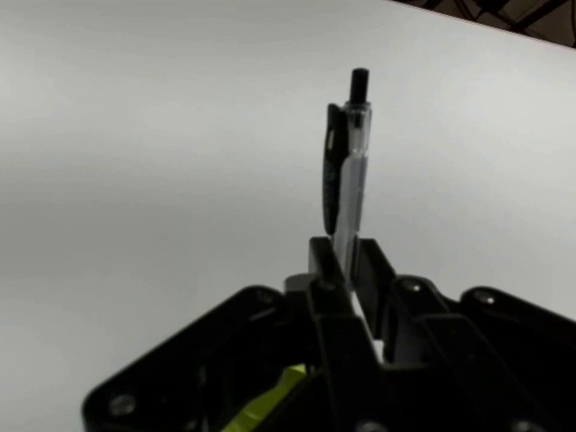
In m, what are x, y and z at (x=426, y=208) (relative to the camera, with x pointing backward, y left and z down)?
(-0.431, -0.133, -0.007)

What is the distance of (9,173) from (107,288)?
13.2 centimetres

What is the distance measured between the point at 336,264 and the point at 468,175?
0.335 meters

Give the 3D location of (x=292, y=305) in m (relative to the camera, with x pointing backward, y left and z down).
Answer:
(-0.127, -0.001, 0.026)

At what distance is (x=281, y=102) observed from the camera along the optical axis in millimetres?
411

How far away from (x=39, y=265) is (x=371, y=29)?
14.72 inches

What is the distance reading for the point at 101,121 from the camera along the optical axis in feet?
1.272

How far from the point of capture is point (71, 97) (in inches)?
15.11

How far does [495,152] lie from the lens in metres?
0.441

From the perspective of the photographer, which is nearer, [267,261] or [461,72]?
[267,261]

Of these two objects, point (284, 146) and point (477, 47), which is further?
point (477, 47)

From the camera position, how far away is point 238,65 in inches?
15.96

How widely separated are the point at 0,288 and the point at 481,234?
0.447 meters

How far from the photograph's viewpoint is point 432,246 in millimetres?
432

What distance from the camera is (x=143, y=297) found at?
39.2cm

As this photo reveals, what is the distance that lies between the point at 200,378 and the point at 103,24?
389mm

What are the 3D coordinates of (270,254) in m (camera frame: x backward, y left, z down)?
(-0.409, 0.017, 0.036)

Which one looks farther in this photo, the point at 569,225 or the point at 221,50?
the point at 569,225

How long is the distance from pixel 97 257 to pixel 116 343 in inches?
3.12

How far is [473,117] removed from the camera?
43.8 cm

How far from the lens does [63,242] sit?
1.255ft
